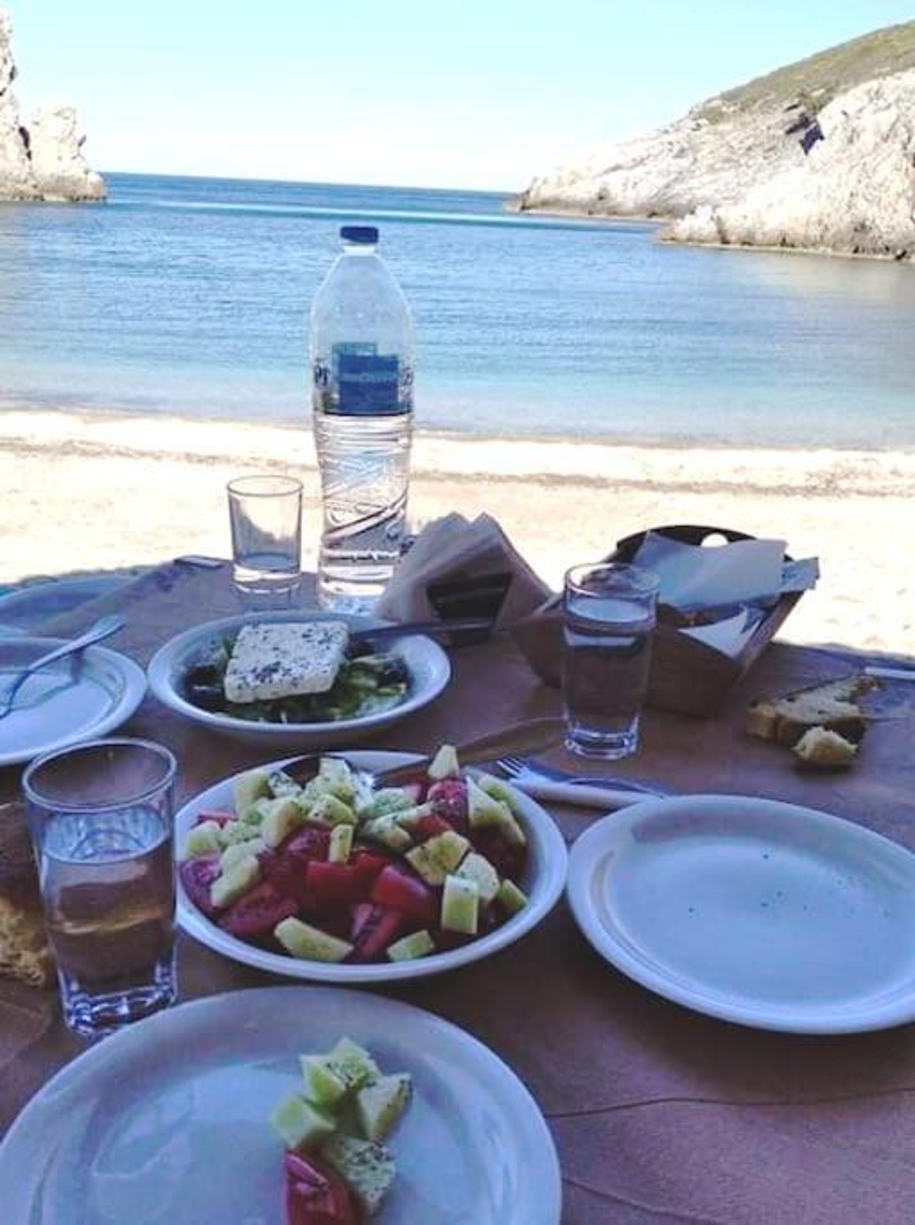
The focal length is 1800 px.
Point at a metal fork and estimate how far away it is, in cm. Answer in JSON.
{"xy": [573, 779], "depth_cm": 106.8}
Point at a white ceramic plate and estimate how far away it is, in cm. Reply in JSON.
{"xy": [420, 967], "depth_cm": 82.6}
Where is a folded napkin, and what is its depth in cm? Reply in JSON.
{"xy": [461, 576], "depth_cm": 132.9}
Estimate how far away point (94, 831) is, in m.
0.823
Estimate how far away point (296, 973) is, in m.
0.825
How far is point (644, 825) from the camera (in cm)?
99.2
